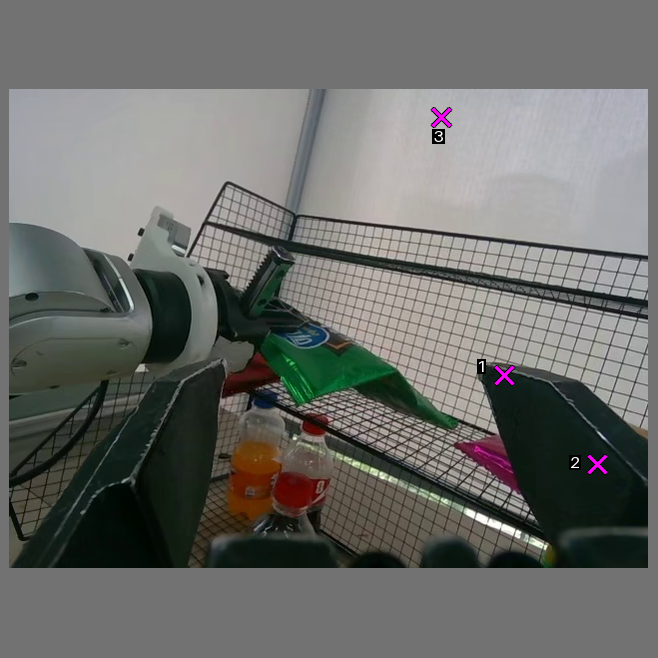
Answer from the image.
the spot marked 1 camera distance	9.4 centimeters.
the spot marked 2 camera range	6.5 centimeters.
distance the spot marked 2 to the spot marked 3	80.0 centimeters.
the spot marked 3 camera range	72.6 centimeters.
